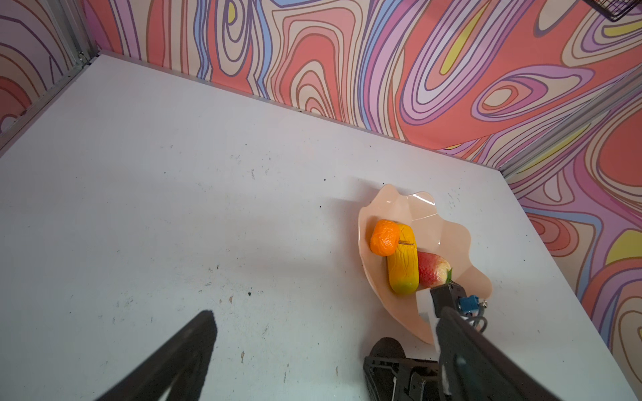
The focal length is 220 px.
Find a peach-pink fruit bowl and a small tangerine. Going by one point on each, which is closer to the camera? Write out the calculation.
Peach-pink fruit bowl: at (400, 201), depth ≈ 44.4 cm
Small tangerine: at (384, 237), depth ≈ 35.5 cm
Compare the depths: 35.5 < 44.4
Closer: small tangerine
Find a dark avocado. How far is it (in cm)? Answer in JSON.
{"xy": [385, 347], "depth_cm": 31.0}
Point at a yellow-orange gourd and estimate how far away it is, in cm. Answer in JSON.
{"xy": [403, 264], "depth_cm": 36.5}
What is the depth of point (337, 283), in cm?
35.4
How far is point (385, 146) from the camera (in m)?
0.607
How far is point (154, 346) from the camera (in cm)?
24.5
